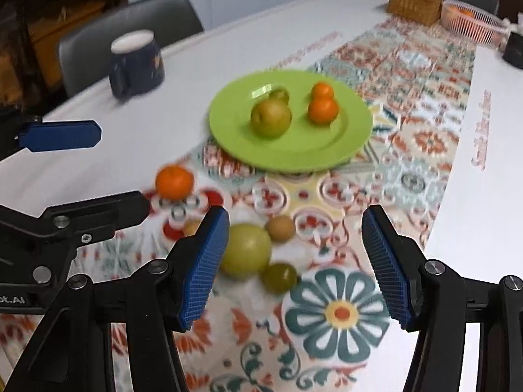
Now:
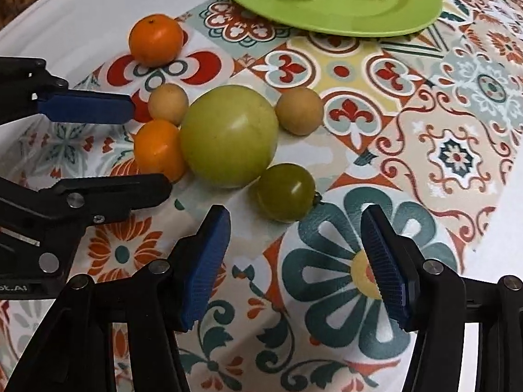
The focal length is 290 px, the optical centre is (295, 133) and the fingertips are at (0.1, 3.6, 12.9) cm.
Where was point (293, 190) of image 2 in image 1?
[284, 274]
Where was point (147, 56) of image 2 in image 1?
[170, 194]
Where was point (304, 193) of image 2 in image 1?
[291, 275]
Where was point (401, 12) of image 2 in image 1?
[342, 139]
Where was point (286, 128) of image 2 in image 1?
[274, 239]
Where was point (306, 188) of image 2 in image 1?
[291, 272]
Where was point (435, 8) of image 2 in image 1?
[366, 132]
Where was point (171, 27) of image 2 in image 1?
[186, 175]
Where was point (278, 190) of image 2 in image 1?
[276, 275]
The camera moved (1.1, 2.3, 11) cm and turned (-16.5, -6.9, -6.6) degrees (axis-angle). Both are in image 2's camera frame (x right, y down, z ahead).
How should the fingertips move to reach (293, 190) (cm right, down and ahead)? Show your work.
In image 1: (284, 274)
Lens distortion: too large to triangulate
Depth ~ 12.7 cm
Right of the camera = (x - centre x) * depth / focal length = (293 - 295) * 12.7 / 290 = -0.1 cm
Down from the camera = (y - centre y) * depth / focal length = (190 - 133) * 12.7 / 290 = 2.5 cm
Offset = (right, down, depth) - fingertips = (-0.1, 2.5, 12.7) - (0.1, 3.6, 12.9) = (-0.2, -1.1, -0.2) cm
If I closed now, would that point be between the fingertips? maybe
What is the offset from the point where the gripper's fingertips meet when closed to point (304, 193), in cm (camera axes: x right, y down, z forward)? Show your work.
In image 1: (291, 275)
Lens distortion: too large to triangulate
Depth ~ 12.8 cm
Right of the camera = (x - centre x) * depth / focal length = (304 - 295) * 12.8 / 290 = 0.4 cm
Down from the camera = (y - centre y) * depth / focal length = (193 - 133) * 12.8 / 290 = 2.6 cm
Offset = (right, down, depth) - fingertips = (0.4, 2.6, 12.8) - (0.1, 3.6, 12.9) = (0.3, -1.0, -0.1) cm
If I closed now, would that point be between the fingertips? yes
